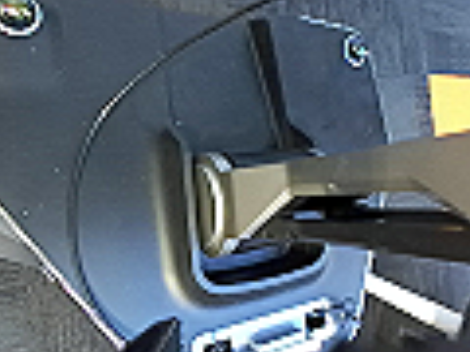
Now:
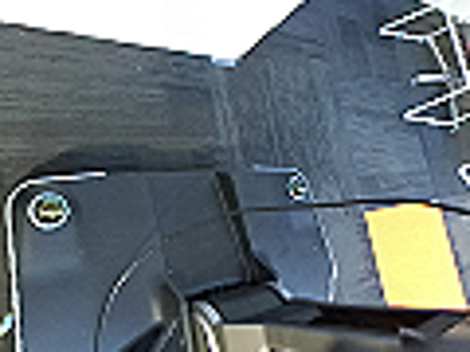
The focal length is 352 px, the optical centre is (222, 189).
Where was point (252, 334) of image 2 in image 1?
[270, 176]
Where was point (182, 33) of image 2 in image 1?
out of view
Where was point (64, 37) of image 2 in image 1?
out of view
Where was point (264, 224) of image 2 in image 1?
[306, 86]
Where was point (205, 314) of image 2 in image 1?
[212, 163]
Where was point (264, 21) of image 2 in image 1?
out of view
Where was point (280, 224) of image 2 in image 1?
[326, 91]
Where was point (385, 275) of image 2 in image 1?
hidden
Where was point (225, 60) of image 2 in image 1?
out of view
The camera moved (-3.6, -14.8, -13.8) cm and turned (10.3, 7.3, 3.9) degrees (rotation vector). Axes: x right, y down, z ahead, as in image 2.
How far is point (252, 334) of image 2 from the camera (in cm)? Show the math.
Match in image 1: (270, 176)
Lens distortion: small
With the camera's turn undone = (270, 176) rotated by (-10.3, -7.3, -3.9) degrees = (226, 238)
Shift in y = 238 - 334 = -96 px
Pixels from centre = 238 - 189 = 49 px
Depth = (focal length × move down - pixels from centre × move ahead) / shift = (352 × (-14.8) - 49 × (-13.8)) / (-96) = (-5209.6 - (-676.2)) / (-96) = -4533.4 / (-96) = 47.2 cm
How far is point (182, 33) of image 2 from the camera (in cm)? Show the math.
Match in image 1: out of view, so can't triangulate
Depth ≈ 101.2 cm
